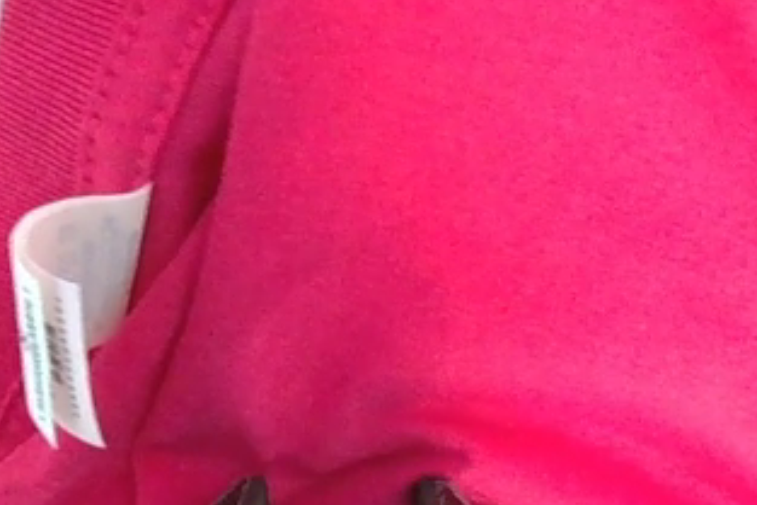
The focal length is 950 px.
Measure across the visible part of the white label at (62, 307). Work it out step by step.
Physical span ≈ 3.2 cm
Edges: (39, 430), (83, 198)
Apparent span = √((83 - 39)² + (430 - 198)²) = 236 px
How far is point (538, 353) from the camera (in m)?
0.131
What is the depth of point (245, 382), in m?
0.133
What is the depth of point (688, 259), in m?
0.128
